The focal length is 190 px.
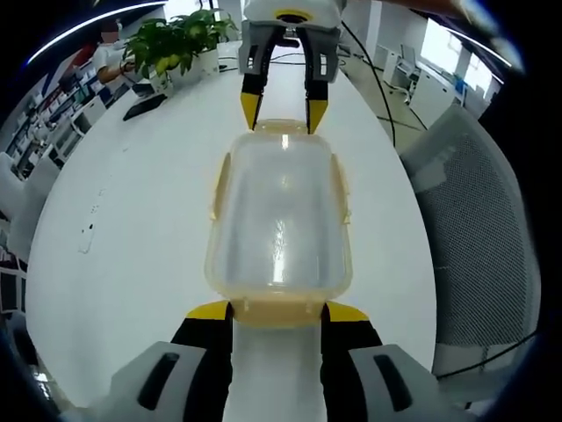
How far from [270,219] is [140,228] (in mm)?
196

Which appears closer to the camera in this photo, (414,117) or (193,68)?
(193,68)

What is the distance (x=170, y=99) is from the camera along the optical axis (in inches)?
16.77

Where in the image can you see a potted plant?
(176,44)

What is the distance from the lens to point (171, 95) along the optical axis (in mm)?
445

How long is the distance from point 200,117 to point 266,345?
43.2 centimetres

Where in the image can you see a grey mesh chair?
[479,237]

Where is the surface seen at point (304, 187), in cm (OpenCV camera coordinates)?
(3.1, -3.6, 21.8)

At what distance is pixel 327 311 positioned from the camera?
0.313 ft

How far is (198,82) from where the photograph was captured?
476mm

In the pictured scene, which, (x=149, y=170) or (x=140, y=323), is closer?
(x=140, y=323)

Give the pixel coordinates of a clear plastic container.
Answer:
(279,215)

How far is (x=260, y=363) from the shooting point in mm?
147

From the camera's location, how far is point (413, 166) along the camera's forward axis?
0.270 meters

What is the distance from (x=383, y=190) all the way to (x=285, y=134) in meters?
0.167

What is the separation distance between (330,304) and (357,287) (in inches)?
4.08

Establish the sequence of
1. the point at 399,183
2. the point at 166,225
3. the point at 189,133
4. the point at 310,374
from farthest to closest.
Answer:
the point at 189,133 > the point at 399,183 > the point at 166,225 > the point at 310,374

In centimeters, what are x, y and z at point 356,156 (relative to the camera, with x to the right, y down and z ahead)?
(12.9, -10.1, 27.9)

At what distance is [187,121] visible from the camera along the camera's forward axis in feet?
1.123

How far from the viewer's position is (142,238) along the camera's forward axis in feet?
0.697
